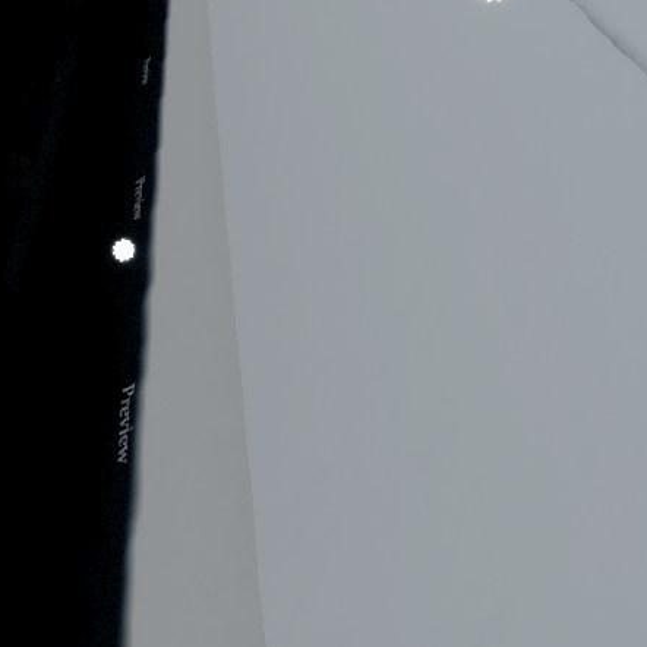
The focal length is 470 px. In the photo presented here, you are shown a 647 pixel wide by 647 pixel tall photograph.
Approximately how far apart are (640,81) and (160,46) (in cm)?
642

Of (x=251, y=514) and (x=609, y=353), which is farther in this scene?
(x=251, y=514)

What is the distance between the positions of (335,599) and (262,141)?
9.89 ft

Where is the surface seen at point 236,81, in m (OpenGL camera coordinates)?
(-0.77, 2.14, -4.12)

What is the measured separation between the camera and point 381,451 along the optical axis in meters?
2.09

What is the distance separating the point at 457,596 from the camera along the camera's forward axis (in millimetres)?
1726

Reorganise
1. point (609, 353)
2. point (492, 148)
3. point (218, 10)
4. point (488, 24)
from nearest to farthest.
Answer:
point (609, 353) < point (492, 148) < point (488, 24) < point (218, 10)

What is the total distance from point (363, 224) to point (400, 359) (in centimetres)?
90

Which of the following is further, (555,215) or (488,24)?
(488,24)

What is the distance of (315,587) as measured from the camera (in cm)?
198

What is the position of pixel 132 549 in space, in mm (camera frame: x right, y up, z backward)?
(-1249, -1480, -3128)

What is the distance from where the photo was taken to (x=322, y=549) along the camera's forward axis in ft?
6.66

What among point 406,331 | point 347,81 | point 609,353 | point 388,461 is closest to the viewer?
point 609,353

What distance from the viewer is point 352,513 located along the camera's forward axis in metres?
2.04

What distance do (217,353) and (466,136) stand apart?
223 centimetres

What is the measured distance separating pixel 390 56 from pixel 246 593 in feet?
11.6

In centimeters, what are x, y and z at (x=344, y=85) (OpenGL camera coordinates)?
(15, 171, -334)

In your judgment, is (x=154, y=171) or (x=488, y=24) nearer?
(x=488, y=24)

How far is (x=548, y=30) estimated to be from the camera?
103 inches

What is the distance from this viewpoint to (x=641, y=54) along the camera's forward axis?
223cm

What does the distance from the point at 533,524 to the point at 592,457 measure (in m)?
0.33

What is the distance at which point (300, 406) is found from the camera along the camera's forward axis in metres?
2.38

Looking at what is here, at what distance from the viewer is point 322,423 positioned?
90.2 inches
